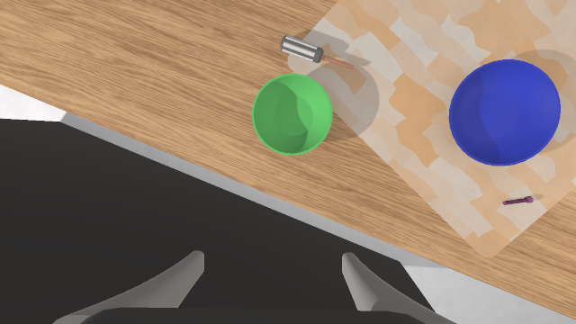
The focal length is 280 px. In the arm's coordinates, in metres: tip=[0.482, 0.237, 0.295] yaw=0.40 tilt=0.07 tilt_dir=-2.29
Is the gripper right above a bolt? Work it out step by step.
Bolt: pixel (518, 201)
Where the gripper would land: (296, 180)
Error right in the picture ≈ 0.315 m
Error up in the picture ≈ -0.022 m
Picture right, in the arm's axes = (cos(yaw), sin(yaw)) = (cos(0.40), sin(0.40)) = (0.921, 0.389)
Picture up, in the arm's axes = (-sin(yaw), cos(yaw)) = (-0.389, 0.921)
Move = error right · picture right + error up · picture up = 0.315 · (0.921, 0.389) + (-0.022) · (-0.389, 0.921) = (0.299, 0.102) m
Goal = tip + move = (0.482, 0.237) + (0.299, 0.102) = (0.781, 0.339) m
Distance to move = √(0.299² + 0.102²) = 0.316 m
Lined up (within 0.02 m)? 0.316 ≥ 0.02, so no
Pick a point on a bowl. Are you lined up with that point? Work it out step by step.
Bowl: pixel (292, 114)
Where the gripper would land: (296, 180)
Error right in the picture ≈ -0.008 m
Error up in the picture ≈ 0.100 m
Picture right, in the arm's axes = (cos(yaw), sin(yaw)) = (cos(0.40), sin(0.40)) = (0.921, 0.389)
Picture up, in the arm's axes = (-sin(yaw), cos(yaw)) = (-0.389, 0.921)
Move = error right · picture right + error up · picture up = -0.008 · (0.921, 0.389) + 0.100 · (-0.389, 0.921) = (-0.046, 0.089) m
Goal = tip + move = (0.482, 0.237) + (-0.046, 0.089) = (0.436, 0.326) m
Distance to move = √((-0.046)² + 0.089²) = 0.100 m
Lined up (within 0.02 m)? 0.100 ≥ 0.02, so no
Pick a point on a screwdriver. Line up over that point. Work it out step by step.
Screwdriver: pixel (308, 51)
Where the gripper would land: (296, 180)
Error right in the picture ≈ 0.015 m
Error up in the picture ≈ 0.184 m
Picture right, in the arm's axes = (cos(yaw), sin(yaw)) = (cos(0.40), sin(0.40)) = (0.921, 0.389)
Picture up, in the arm's axes = (-sin(yaw), cos(yaw)) = (-0.389, 0.921)
Move = error right · picture right + error up · picture up = 0.015 · (0.921, 0.389) + 0.184 · (-0.389, 0.921) = (-0.058, 0.175) m
Goal = tip + move = (0.482, 0.237) + (-0.058, 0.175) = (0.424, 0.412) m
Distance to move = √((-0.058)² + 0.175²) = 0.184 m
Lined up before moving (within 0.02 m)? 0.184 ≥ 0.02, so no
